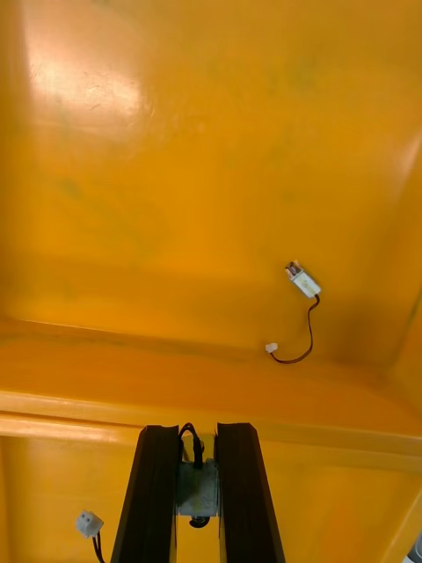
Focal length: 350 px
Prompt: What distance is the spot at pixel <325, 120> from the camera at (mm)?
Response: Its depth is about 205 millimetres.

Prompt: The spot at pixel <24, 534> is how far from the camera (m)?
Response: It's roughly 0.324 metres from the lens.

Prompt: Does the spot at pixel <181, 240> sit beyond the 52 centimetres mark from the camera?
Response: No

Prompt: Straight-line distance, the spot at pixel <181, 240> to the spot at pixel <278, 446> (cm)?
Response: roughly 14.2 centimetres

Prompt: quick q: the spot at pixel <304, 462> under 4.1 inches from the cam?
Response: No

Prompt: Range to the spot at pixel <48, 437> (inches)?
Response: Somewhere near 7.9 inches.

